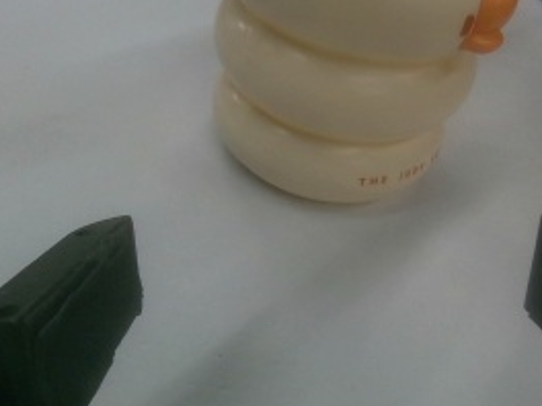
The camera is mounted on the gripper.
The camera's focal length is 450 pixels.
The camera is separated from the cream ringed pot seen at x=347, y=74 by 14 cm.
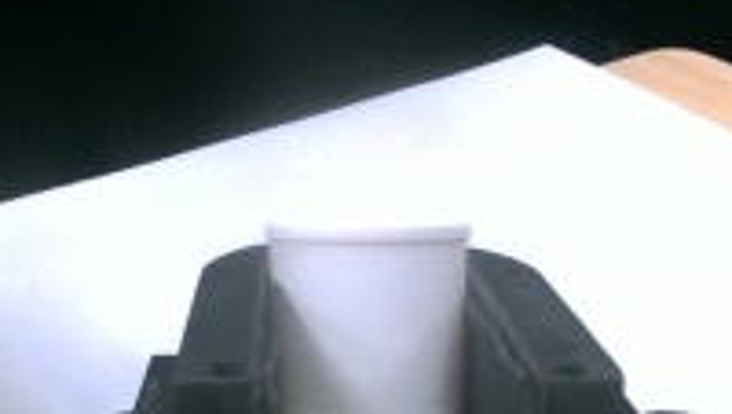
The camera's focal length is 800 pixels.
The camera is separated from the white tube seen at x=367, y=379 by 8 cm.
